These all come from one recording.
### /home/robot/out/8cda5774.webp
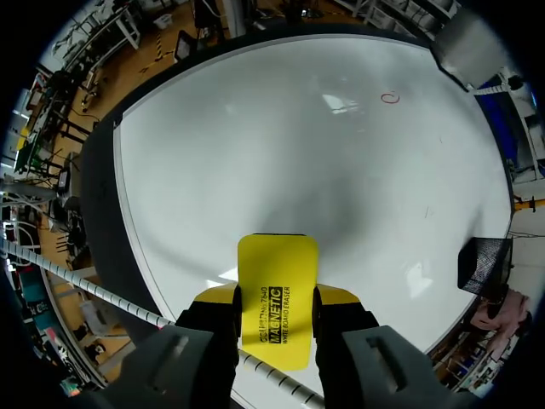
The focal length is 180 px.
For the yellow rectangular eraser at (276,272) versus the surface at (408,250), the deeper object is the surface at (408,250).
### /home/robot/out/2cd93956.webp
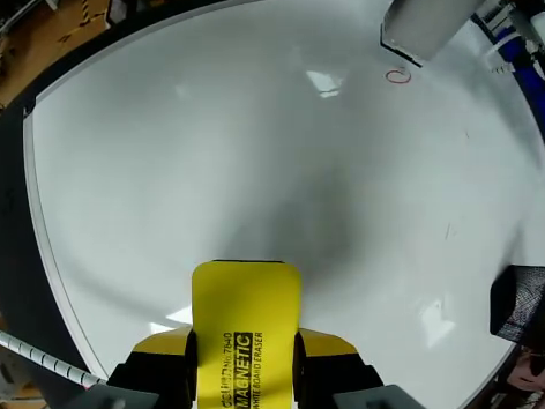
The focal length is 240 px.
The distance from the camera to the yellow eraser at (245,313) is 9.8 centimeters.
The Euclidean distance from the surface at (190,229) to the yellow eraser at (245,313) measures 8.2 centimeters.
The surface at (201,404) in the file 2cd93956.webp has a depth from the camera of 7.9 centimeters.
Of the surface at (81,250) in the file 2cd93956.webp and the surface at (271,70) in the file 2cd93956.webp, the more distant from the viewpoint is the surface at (271,70) in the file 2cd93956.webp.
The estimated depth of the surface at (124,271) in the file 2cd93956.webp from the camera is 14.9 centimeters.
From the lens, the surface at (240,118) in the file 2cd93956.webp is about 17.7 centimeters away.
